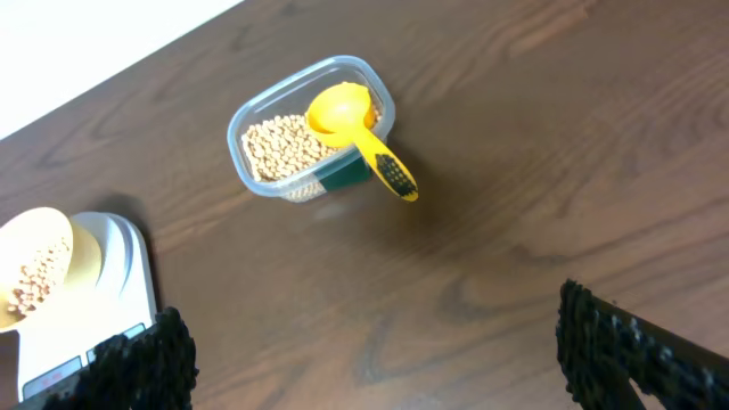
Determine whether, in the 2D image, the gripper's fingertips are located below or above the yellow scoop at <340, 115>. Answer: below
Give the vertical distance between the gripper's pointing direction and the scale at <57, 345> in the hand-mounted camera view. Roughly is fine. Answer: down by 8in
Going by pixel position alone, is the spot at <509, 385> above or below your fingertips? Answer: below
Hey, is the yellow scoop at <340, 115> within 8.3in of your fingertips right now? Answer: no
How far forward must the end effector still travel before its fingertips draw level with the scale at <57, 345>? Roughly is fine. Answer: 8in
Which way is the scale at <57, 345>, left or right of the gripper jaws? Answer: left
